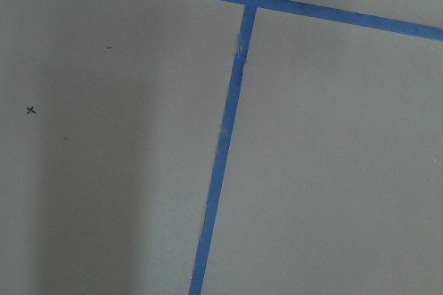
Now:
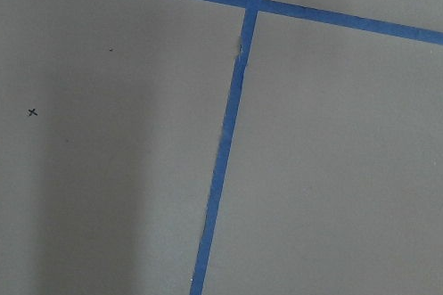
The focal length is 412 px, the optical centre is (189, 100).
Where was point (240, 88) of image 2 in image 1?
[239, 85]
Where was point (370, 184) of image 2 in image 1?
[370, 181]
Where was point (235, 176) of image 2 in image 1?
[235, 174]
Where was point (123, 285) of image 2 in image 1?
[122, 283]
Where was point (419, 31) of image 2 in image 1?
[419, 27]
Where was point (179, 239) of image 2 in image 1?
[178, 237]
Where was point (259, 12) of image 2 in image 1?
[258, 9]
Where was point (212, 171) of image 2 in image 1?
[211, 169]
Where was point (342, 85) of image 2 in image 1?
[342, 81]
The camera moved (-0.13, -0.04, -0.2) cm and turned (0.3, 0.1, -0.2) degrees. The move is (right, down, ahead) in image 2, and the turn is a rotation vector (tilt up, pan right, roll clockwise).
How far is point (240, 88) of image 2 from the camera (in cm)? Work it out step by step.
Same point in image 1: (239, 85)
Lens distortion: small
Without the rotation = (239, 85) rotated by (-0.3, -0.1, 0.2) degrees = (238, 87)
Shift in x = 238 - 240 = -2 px, too small to triangulate
Depth by eye ≈ 34.9 cm
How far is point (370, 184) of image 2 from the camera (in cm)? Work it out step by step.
Same point in image 1: (370, 181)
Lens distortion: small
Without the rotation = (370, 181) rotated by (-0.3, -0.1, 0.2) degrees = (369, 184)
Shift in x = 369 - 370 = -1 px, too small to triangulate
Depth by eye ≈ 35.3 cm
